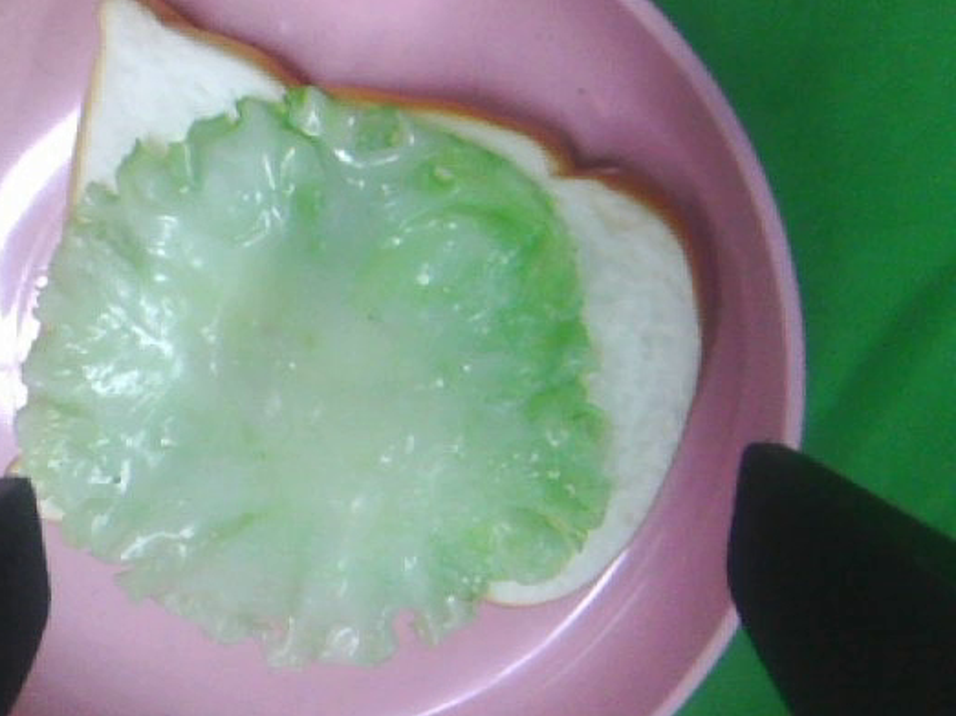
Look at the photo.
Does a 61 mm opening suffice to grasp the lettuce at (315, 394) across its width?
No.
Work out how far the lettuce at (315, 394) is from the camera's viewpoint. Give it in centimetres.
17.9 cm, roughly.
